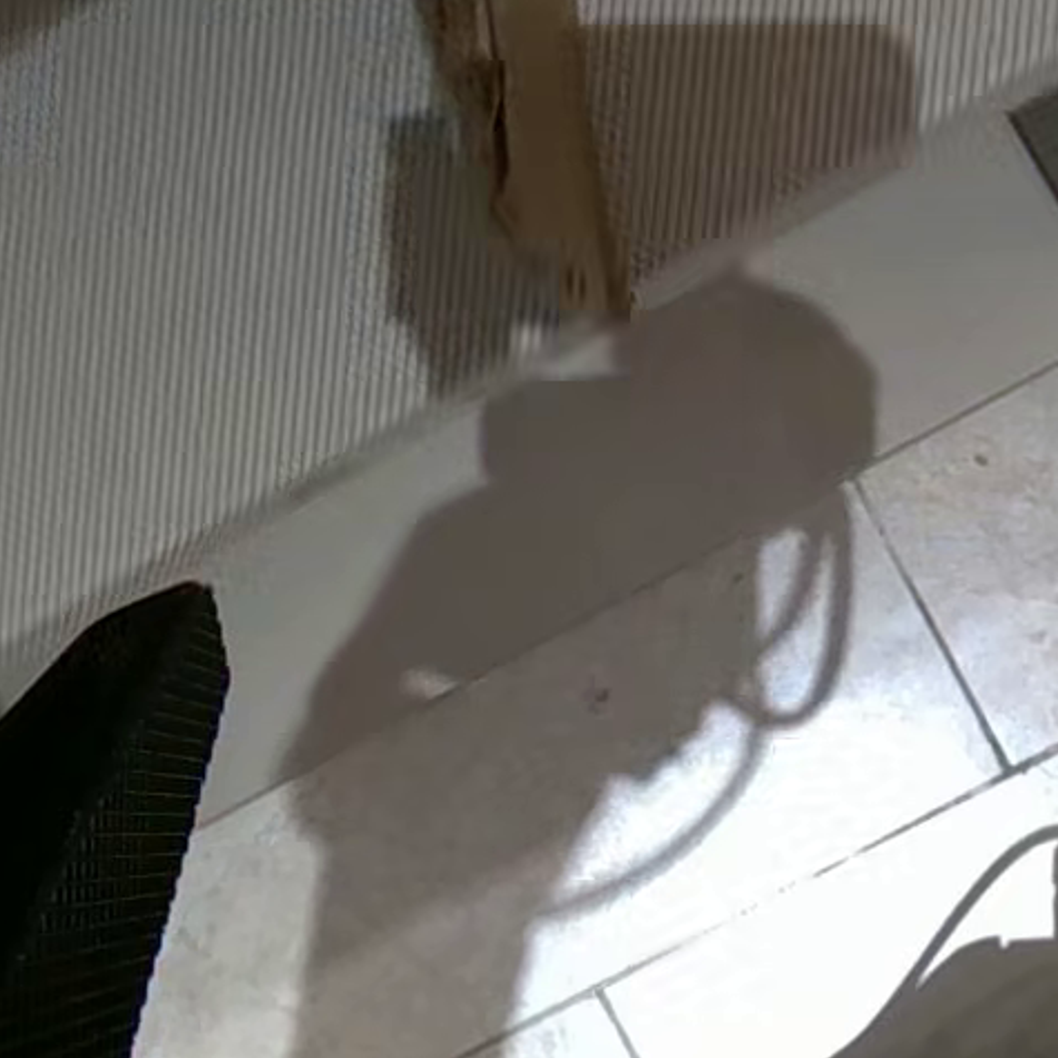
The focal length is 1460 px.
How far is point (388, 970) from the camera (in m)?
0.588
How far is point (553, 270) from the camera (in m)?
0.170
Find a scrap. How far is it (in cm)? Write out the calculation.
Pixel: (520, 85)
Edge pixels: (448, 113), (586, 87)
Apparent size = √((586 - 448)² + (113 - 87)²) = 140 px
Physical size ≈ 1.6 cm
Distance = focal length · physical size / apparent size = 1460 · 1.6 / 140 = 16.7 cm
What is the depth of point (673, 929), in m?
0.587
